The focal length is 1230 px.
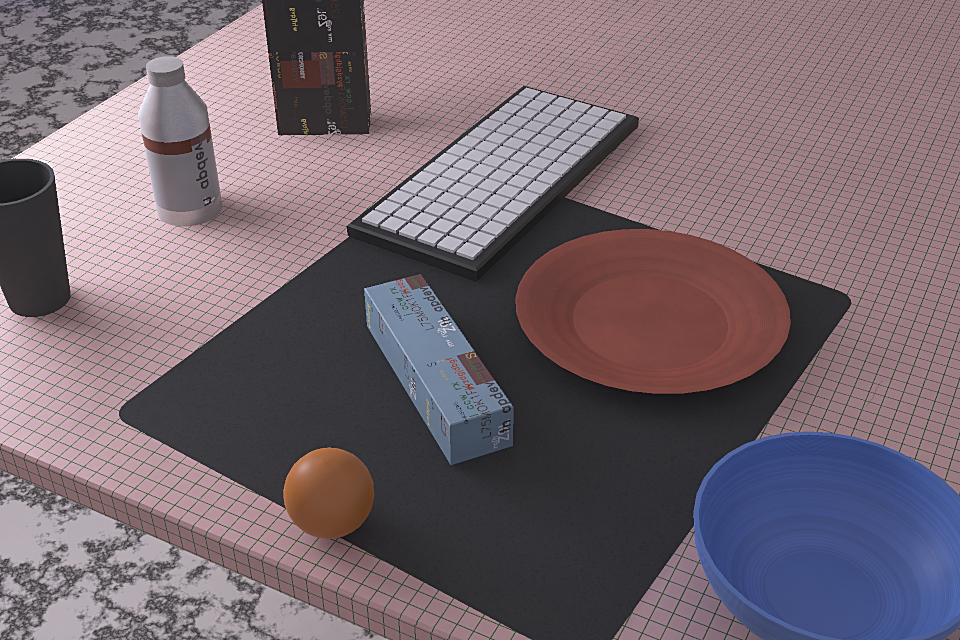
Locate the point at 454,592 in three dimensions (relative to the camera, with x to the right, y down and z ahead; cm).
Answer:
(-1.5, 16.6, 74.6)

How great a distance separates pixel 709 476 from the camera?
0.740 m

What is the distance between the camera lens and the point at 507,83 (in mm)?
1280

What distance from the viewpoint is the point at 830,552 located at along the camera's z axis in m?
0.765

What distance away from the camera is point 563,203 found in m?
1.094

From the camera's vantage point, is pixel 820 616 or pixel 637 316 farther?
pixel 637 316

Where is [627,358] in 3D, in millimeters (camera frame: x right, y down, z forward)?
(110, 29, 916)

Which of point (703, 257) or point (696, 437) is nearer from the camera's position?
point (696, 437)

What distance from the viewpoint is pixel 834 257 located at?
1.026m

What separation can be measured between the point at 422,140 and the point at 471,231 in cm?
19.2

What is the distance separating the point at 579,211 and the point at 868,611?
46.8 centimetres

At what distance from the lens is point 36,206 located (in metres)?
0.907

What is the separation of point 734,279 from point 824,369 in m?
0.111

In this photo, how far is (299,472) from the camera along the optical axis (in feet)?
2.479

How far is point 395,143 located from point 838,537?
1.958 feet

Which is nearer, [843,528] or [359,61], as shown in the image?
[843,528]

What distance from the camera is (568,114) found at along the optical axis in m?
1.190
